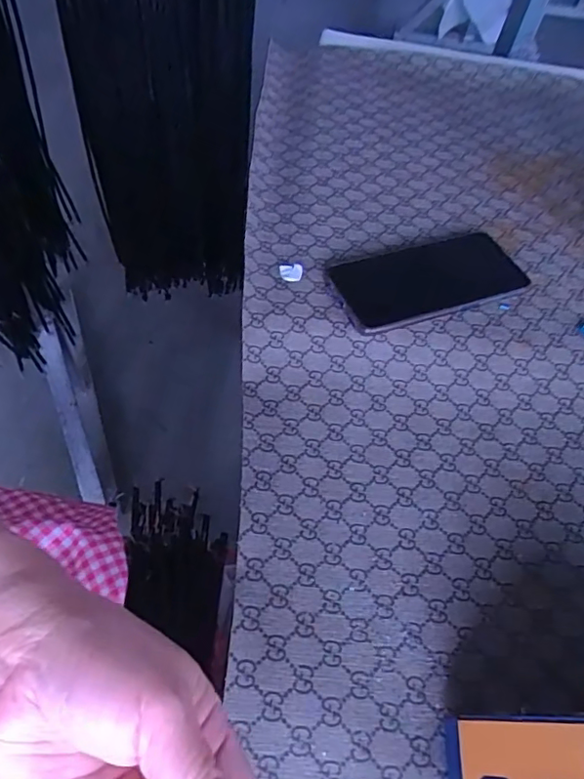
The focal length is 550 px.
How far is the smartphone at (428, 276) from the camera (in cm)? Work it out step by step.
Opposite edges: (341, 303), (512, 259)
Actual size parallel to the image plane ≈ 14.0 cm
Apparent size = sqrt((512 - 341)^2 + (303 - 259)^2) = 177 px
Distance from the camera = focal length * actual size / apparent size = 550 * 14.0 / 177 = 43.5 cm
